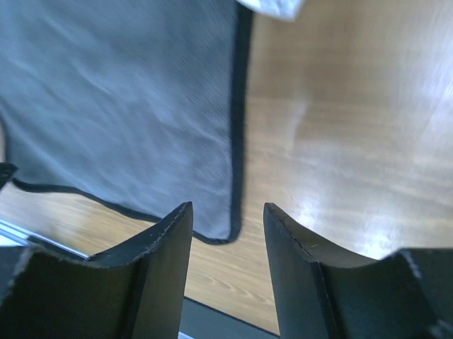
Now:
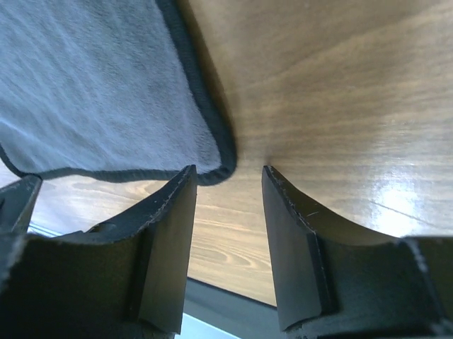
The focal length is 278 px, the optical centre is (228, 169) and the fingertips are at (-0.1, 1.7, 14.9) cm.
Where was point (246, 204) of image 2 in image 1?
[248, 256]
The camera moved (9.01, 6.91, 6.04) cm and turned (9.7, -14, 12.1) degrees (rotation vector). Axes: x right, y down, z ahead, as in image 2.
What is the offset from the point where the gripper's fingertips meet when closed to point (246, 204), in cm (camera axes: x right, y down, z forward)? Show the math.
Match in image 1: (248, 256)
Lens distortion: small
Corrected for the turn = (248, 256) rotated by (-9.7, 14, -12.1) degrees = (349, 303)
Shift in x = 349 - 246 = 103 px
Pixels from centre = 349 - 228 = 121 px
Depth = (focal length * move right - pixels from centre * move ahead) / shift = (278 * 9.01 - 121 * 6.04) / 103 = (2504.78 - 730.84) / 103 = 1773.94 / 103 = 17.2 cm
Right of the camera = (x - centre x) * depth / focal length = (246 - 228) * 17.2 / 278 = 1.1 cm
Down from the camera = (y - centre y) * depth / focal length = (204 - 169) * 17.2 / 278 = 2.2 cm
Offset = (right, down, depth) - fingertips = (1.1, 2.2, 17.2) - (-0.1, 1.7, 14.9) = (1.2, 0.5, 2.3) cm
Between the fingers? no
